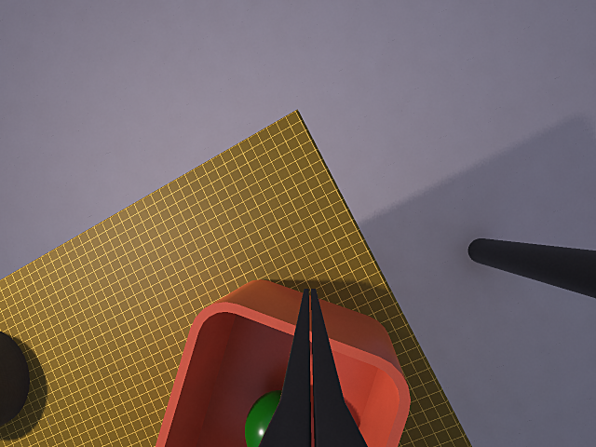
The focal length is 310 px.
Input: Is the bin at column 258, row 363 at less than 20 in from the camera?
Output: Yes
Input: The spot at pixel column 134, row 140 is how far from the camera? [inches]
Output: Depth: 52 in.
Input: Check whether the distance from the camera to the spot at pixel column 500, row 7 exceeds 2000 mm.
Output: No
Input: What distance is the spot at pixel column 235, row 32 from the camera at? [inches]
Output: Roughly 49 in from the viewpoint.
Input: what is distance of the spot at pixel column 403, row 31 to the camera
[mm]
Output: The depth is 1135 mm.
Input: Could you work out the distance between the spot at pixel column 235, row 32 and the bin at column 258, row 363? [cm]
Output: About 133 cm apart.
